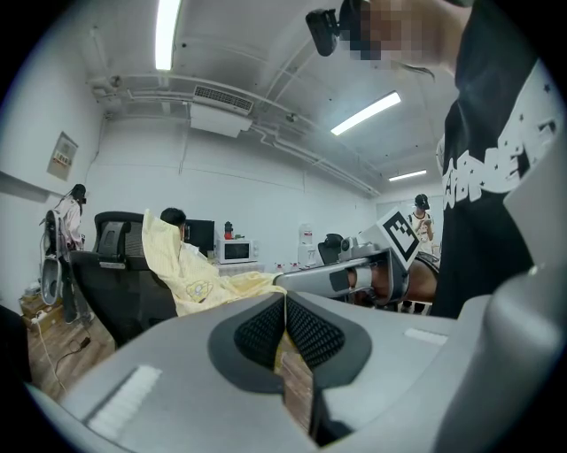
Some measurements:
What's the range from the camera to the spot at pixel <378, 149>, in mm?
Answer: Looks like 3278 millimetres.
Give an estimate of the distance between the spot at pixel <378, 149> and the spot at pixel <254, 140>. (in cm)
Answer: 365.3 centimetres or so.
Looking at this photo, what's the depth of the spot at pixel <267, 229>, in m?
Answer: Estimated at 2.649 metres.
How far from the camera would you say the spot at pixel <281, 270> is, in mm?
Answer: Maybe 2442 millimetres.
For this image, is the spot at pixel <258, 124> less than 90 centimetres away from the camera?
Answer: nope
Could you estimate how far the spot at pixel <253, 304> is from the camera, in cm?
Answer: The spot at pixel <253, 304> sits about 8.3 centimetres away.
